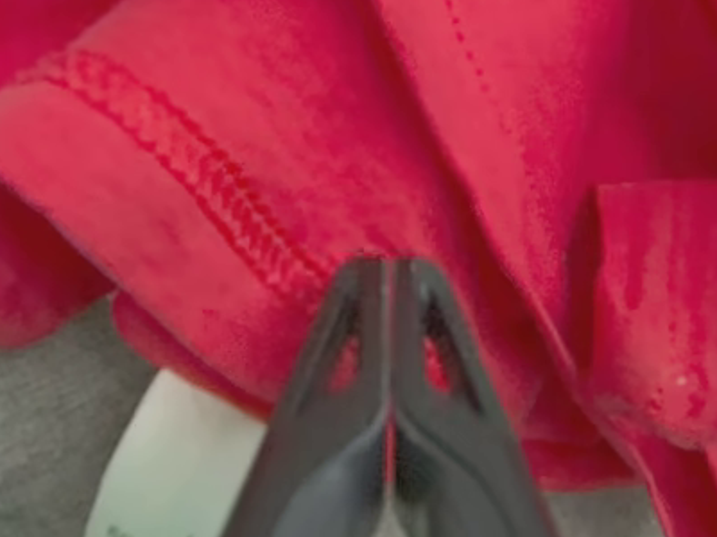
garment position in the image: (579, 90)
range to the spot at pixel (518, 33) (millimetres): 119
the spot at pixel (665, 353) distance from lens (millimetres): 114
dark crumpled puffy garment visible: False
